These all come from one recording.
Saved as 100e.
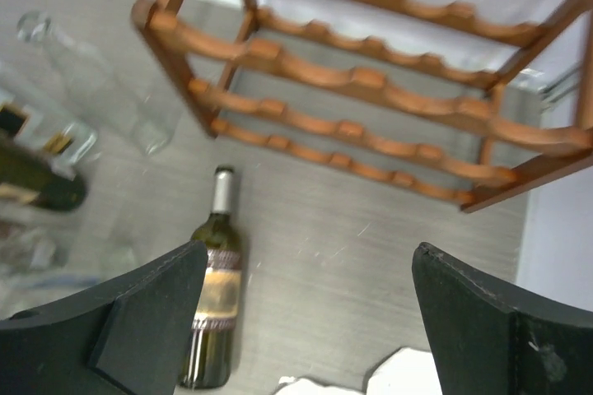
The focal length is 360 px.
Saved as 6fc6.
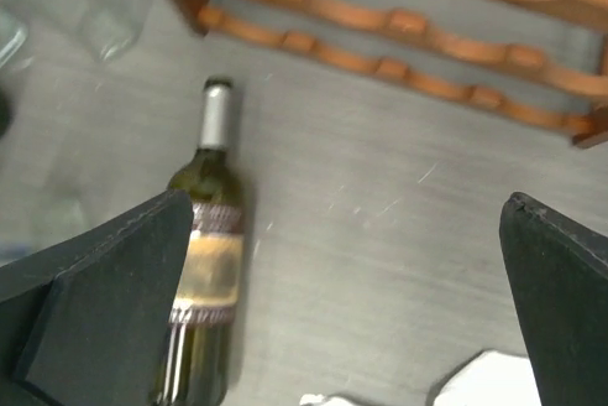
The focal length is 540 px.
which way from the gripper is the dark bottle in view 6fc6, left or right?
left

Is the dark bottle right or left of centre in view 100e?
left

